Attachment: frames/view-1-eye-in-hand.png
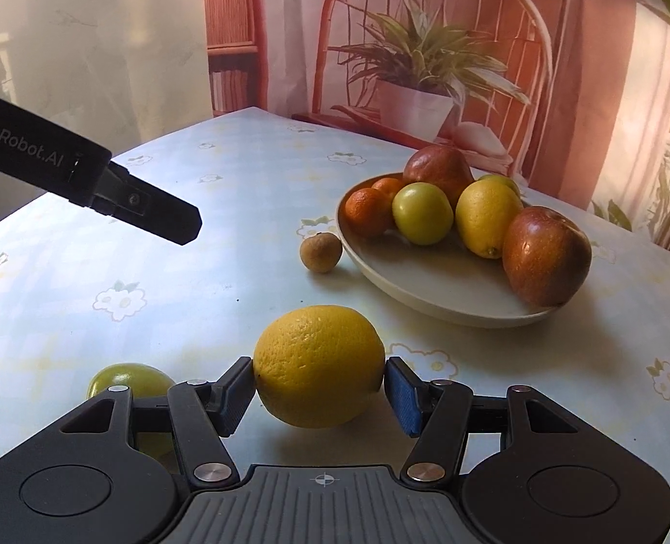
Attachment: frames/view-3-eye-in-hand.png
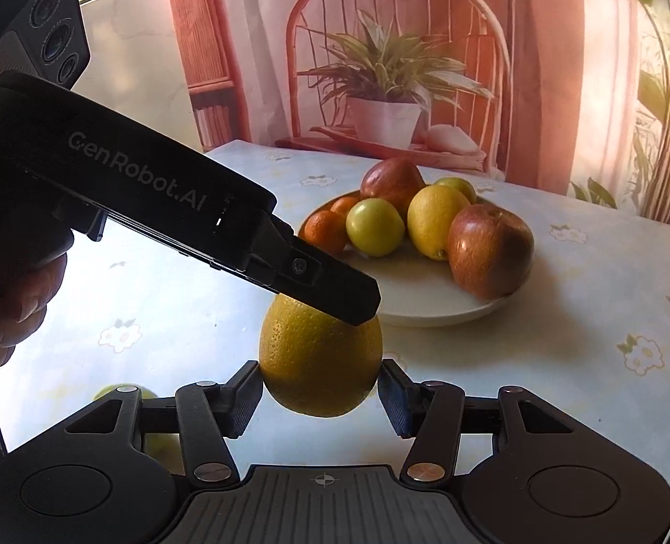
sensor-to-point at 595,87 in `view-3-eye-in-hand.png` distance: 36.9 cm.
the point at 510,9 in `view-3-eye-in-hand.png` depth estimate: 36.4 cm.
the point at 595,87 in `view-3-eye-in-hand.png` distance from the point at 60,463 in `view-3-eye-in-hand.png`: 61.7 cm.
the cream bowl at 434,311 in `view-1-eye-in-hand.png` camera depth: 19.9 cm.
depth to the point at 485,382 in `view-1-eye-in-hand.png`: 18.5 cm.
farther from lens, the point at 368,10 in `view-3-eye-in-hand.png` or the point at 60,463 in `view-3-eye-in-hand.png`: The point at 368,10 in `view-3-eye-in-hand.png`.
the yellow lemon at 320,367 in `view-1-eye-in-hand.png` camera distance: 11.6 cm.
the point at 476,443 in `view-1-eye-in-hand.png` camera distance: 14.4 cm.
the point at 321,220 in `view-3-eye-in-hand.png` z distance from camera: 29.4 cm.
